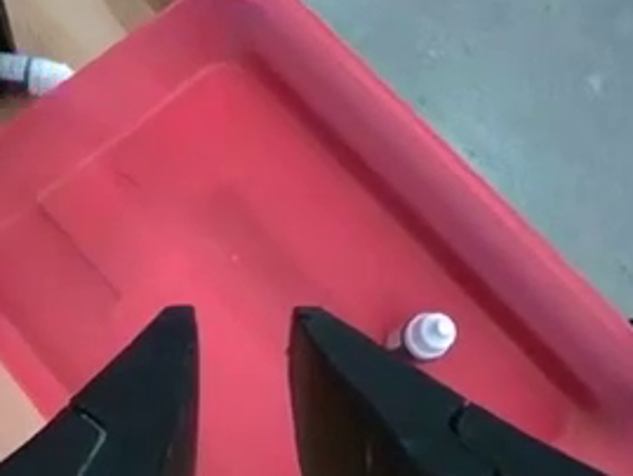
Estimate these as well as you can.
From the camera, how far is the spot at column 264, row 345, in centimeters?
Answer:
34.5 cm
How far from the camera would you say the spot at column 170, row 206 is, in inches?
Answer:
14.0 in
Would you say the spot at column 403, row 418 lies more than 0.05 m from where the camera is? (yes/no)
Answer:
yes
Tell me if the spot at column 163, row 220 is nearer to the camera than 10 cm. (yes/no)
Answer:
no
